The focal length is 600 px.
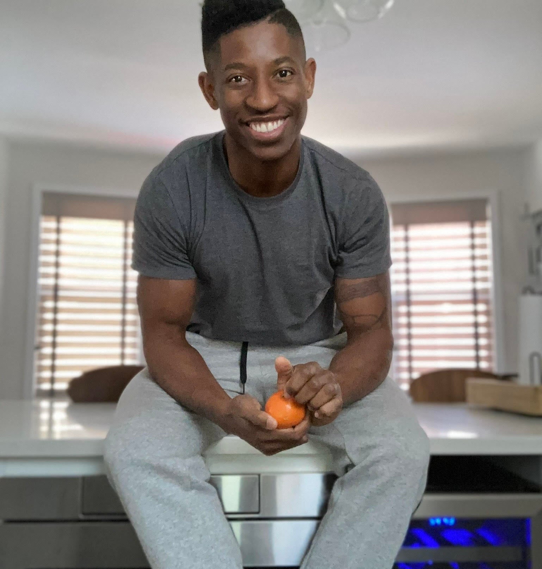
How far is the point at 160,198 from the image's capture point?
0.91 m

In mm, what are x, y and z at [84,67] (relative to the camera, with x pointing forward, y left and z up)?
(2900, 908, 1056)

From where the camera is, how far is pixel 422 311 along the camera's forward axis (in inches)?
173

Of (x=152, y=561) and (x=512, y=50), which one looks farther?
(x=512, y=50)

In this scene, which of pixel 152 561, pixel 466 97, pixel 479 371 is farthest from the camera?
pixel 466 97

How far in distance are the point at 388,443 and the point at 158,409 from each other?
0.33 meters

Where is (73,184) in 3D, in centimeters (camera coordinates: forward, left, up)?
(418, 139, 70)

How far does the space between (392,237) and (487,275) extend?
0.74 m

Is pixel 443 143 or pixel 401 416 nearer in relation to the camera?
pixel 401 416

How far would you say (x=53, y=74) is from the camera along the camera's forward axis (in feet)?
9.83

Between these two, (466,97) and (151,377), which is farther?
(466,97)

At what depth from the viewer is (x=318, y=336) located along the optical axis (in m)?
1.01

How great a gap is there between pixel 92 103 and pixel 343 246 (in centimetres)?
282

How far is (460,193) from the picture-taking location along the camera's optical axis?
171 inches

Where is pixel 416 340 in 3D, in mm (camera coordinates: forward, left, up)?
(4363, -1062, -410)

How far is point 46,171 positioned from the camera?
4.13 meters

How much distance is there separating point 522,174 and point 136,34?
294 cm

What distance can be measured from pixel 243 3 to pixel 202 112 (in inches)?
109

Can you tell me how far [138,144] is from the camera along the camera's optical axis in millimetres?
4023

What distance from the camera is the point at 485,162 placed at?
4.32 m

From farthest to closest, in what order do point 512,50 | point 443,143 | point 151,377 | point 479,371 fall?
1. point 443,143
2. point 512,50
3. point 479,371
4. point 151,377

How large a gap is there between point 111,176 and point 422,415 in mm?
3443

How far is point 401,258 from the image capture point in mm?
4438
